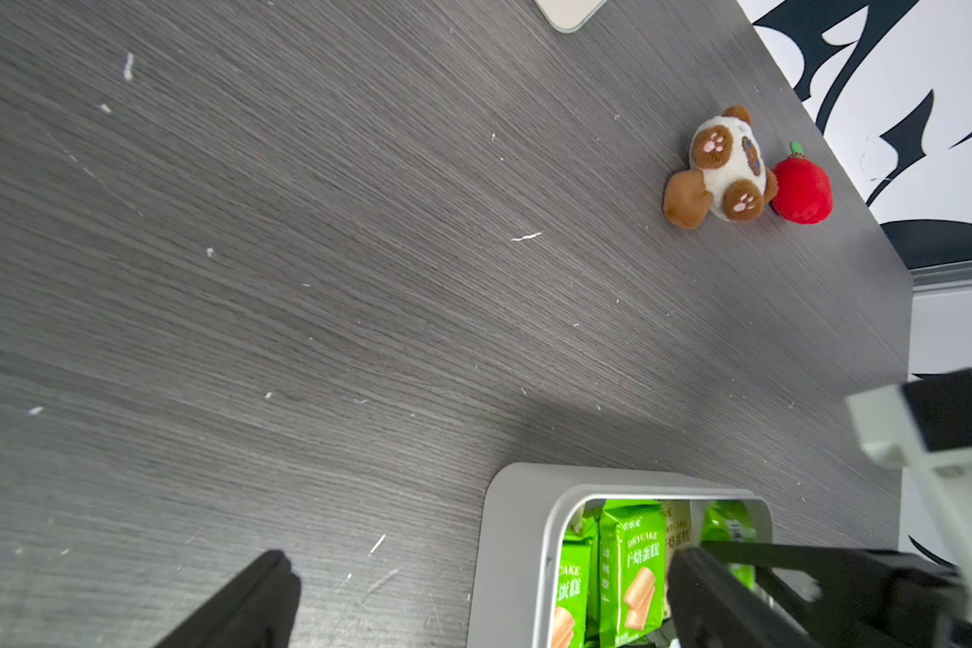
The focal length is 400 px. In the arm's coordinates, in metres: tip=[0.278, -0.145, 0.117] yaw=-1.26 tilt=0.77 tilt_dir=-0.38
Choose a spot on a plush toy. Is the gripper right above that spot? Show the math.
Plush toy: pixel (730, 183)
Where the gripper would land: (350, 489)
Error right in the image ≈ 0.270 m
Error up in the image ≈ 0.186 m
Image right, in the arm's axes = (cos(yaw), sin(yaw)) = (cos(-1.26), sin(-1.26)) = (0.306, -0.952)
Image up, in the arm's axes = (-sin(yaw), cos(yaw)) = (0.952, 0.306)
Move = error right × image right + error up × image up = 0.270 × (0.306, -0.952) + 0.186 × (0.952, 0.306) = (0.260, -0.200) m
New position = tip + move = (0.278, -0.145) + (0.260, -0.200) = (0.538, -0.345) m
Length of the move = √(0.260² + (-0.200)²) = 0.328 m
Lined up (within 0.02 m)? 0.328 ≥ 0.02, so no
